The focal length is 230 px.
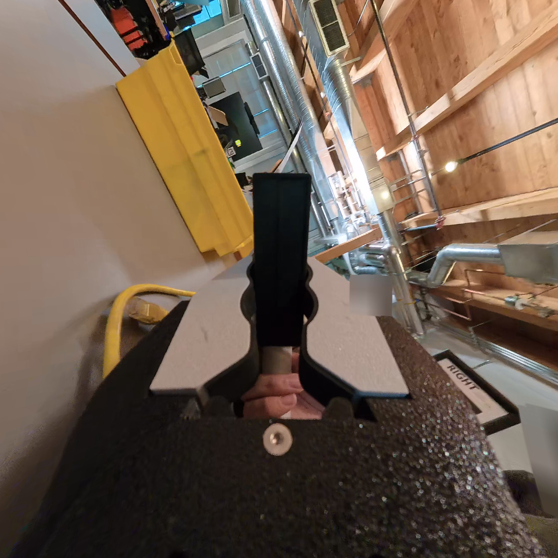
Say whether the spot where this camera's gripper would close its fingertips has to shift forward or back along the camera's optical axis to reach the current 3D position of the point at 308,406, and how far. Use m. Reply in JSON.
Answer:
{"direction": "forward", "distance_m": 0.057}

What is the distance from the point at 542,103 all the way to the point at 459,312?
8.971 feet

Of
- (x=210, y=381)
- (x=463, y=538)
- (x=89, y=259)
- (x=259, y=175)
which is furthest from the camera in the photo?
(x=89, y=259)

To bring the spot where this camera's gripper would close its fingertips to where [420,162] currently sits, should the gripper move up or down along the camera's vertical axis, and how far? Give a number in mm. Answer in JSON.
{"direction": "up", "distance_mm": 1762}

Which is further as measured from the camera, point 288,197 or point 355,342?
point 288,197

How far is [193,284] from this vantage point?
0.292 metres

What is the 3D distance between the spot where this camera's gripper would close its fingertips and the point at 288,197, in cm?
5.2

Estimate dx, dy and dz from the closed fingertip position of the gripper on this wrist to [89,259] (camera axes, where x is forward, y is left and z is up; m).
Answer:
(0.003, 0.119, 0.002)

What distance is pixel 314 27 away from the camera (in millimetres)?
3108

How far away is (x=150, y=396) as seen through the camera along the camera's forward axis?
0.200 feet

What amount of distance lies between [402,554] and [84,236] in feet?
0.650

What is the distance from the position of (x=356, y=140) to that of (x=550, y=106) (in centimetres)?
198.0

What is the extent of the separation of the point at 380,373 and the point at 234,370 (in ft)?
0.136

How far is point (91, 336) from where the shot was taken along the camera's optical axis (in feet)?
0.410

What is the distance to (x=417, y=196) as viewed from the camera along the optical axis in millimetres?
3891

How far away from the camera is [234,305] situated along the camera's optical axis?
9.0 centimetres

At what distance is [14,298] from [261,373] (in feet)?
0.509

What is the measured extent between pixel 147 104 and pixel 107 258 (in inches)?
11.96

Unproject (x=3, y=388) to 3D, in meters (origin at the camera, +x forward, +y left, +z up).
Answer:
(0.082, 0.097, -0.038)

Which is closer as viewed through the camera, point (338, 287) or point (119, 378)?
point (119, 378)

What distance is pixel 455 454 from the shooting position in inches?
1.97

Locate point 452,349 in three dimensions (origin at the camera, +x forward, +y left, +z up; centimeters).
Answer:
(346.4, -257.3, -104.7)

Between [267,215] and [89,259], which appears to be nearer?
[267,215]

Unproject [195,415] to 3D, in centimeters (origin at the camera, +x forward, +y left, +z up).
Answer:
(6.3, 2.2, -3.6)

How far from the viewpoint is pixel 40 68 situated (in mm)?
184

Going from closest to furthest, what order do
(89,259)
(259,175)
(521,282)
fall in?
(259,175) → (89,259) → (521,282)

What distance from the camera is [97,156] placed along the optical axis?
20.9 centimetres
